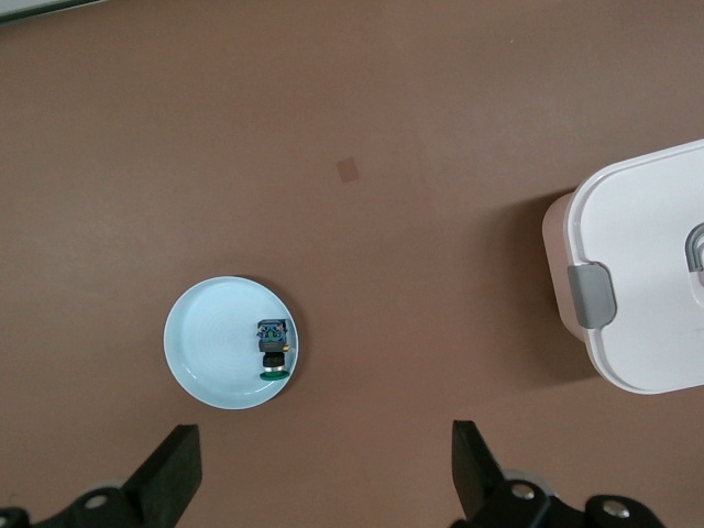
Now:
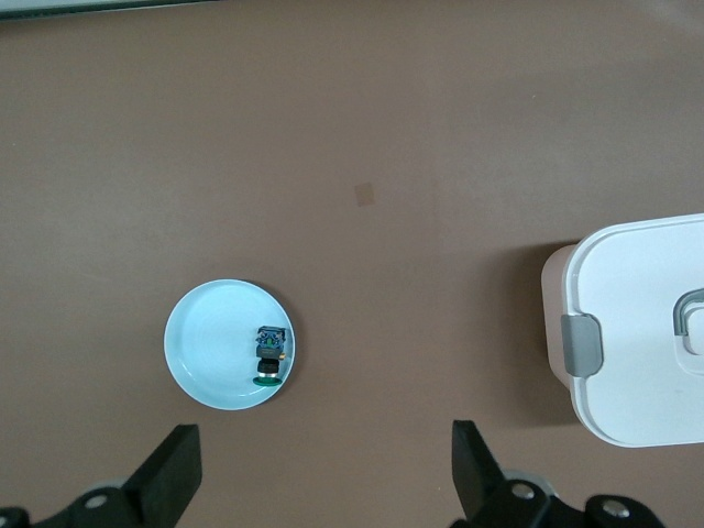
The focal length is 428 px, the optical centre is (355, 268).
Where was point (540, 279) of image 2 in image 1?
[541, 233]
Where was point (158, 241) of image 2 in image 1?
[143, 247]
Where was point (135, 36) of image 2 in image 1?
[85, 36]
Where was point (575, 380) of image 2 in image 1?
[590, 332]
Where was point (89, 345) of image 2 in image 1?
[90, 363]
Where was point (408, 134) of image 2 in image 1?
[384, 100]
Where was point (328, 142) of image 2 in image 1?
[302, 120]
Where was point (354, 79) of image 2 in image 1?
[320, 50]
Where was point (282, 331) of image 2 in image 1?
[282, 322]
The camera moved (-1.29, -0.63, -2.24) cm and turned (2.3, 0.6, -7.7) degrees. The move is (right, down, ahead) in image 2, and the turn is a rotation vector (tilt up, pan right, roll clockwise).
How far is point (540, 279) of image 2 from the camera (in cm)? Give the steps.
Match in image 1: (541, 233)
Lens distortion: small
Without the rotation = (541, 233) rotated by (-2.3, -0.6, 7.7) degrees = (537, 275)
Shift in y = 275 - 279 = -4 px, too small to triangulate
Depth: about 58.7 cm
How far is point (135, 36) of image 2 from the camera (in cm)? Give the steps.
Match in image 1: (85, 36)
Lens distortion: small
Without the rotation = (85, 36) rotated by (-2.3, -0.6, 7.7) degrees = (117, 23)
Shift in x = 117 - 135 = -18 px
Pixels from centre = 117 - 355 = -238 px
Depth = (focal length * move right - pixels from centre * move ahead) / shift = (428 * (-1.29) - (-238) * (-2.24)) / (-18) = (-552.12 - 533.12) / (-18) = -1085.24 / (-18) = 60.3 cm
